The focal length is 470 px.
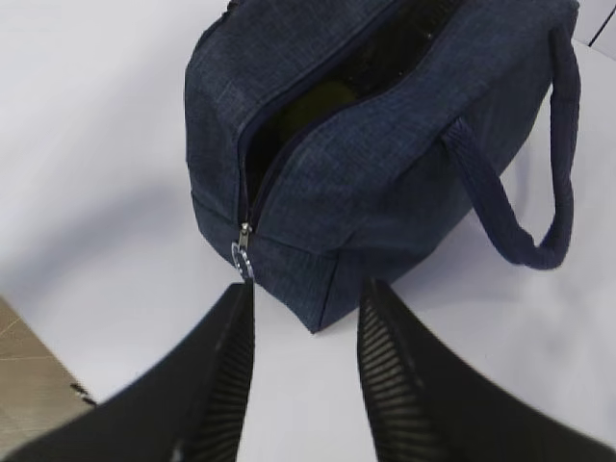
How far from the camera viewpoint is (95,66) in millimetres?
456

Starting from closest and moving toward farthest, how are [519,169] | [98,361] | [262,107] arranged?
1. [262,107]
2. [98,361]
3. [519,169]

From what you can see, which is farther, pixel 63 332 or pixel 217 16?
pixel 217 16

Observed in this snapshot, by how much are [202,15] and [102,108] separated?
6.06 inches

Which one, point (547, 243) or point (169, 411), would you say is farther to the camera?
point (547, 243)

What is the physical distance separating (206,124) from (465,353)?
0.243 m

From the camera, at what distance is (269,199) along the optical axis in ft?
0.788

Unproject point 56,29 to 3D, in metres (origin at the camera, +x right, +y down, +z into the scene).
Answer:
(-0.256, -0.186, 0.480)

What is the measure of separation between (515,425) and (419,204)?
0.174m

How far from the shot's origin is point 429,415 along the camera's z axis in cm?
6.6

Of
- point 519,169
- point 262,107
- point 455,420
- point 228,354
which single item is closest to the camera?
point 455,420

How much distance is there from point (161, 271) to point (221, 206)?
4.51 inches

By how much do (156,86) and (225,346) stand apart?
41.1cm

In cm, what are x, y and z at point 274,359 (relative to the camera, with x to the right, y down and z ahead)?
(-2.5, 10.1, 32.8)

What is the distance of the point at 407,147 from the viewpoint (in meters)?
0.208

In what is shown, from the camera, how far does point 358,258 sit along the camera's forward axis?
28.1 centimetres

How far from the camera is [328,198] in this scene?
221 millimetres

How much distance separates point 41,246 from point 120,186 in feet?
0.240

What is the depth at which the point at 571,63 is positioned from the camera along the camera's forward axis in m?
0.269

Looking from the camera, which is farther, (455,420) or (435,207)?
(435,207)

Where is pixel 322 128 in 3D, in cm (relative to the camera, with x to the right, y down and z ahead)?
(0.6, -4.0, 22.1)

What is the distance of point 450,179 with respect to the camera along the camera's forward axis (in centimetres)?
23.2

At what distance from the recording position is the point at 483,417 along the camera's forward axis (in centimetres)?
6.5
